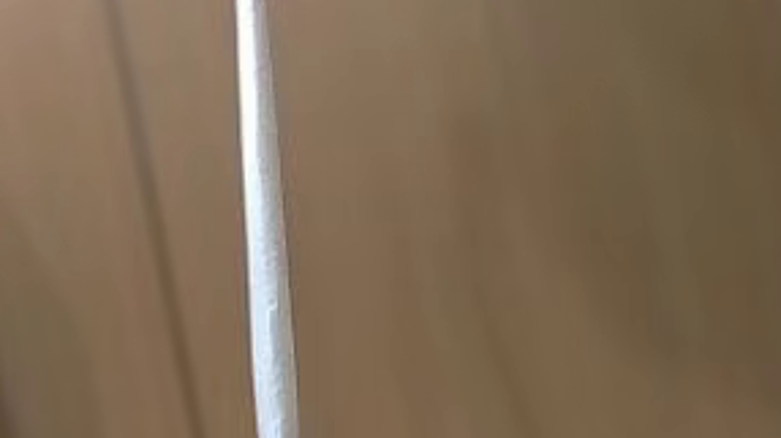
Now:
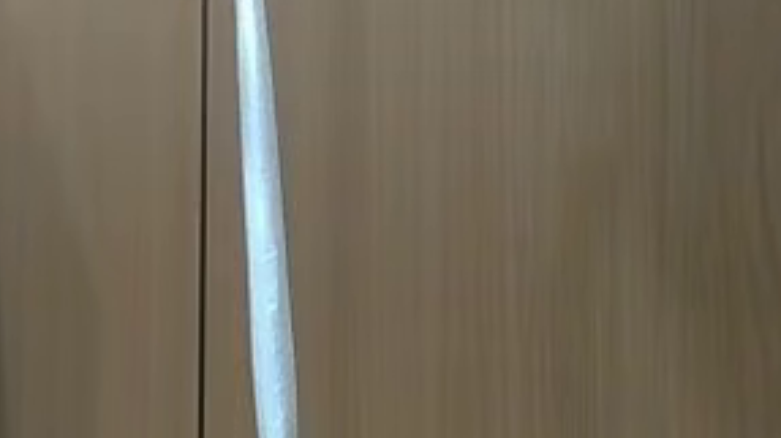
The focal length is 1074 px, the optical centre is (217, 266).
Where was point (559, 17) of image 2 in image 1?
[416, 6]
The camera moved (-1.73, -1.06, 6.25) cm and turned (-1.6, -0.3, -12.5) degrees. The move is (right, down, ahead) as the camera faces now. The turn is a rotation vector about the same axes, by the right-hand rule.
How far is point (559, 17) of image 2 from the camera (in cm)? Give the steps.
Same point in image 1: (416, 6)
Lens distortion: small
Without the rotation = (416, 6) rotated by (1.6, 0.3, 12.5) degrees = (478, 24)
Shift in x = 478 - 559 = -81 px
Pixels from centre = 478 - 217 = 261 px
Depth = (focal length * move right - pixels from centre * move ahead) / shift = (1074 * (-1.73) - 261 * 6.25) / (-81) = (-1858.02 - 1631.25) / (-81) = -3489.27 / (-81) = 43.1 cm
